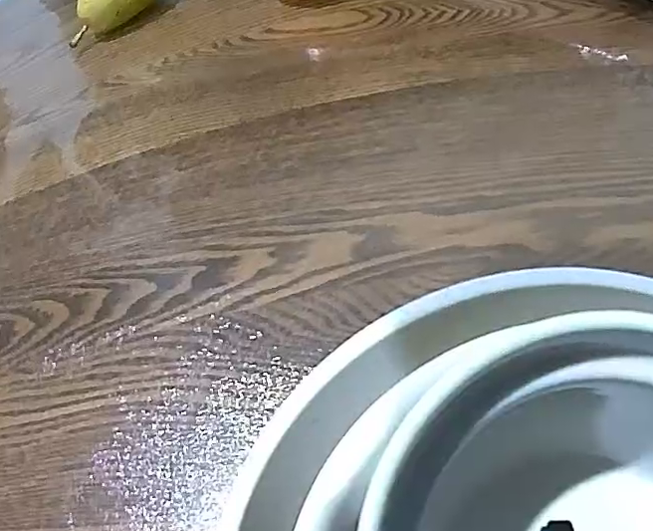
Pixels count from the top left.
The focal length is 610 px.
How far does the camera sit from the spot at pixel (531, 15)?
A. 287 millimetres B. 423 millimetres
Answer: A
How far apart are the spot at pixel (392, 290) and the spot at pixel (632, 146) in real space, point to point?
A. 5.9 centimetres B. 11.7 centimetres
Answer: B
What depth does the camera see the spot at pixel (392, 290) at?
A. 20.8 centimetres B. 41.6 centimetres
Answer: A
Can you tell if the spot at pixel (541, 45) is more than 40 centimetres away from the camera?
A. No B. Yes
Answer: A
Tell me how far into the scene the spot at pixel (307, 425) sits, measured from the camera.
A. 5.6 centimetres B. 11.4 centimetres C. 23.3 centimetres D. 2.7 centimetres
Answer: B
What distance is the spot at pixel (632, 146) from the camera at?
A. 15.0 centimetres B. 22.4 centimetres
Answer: B
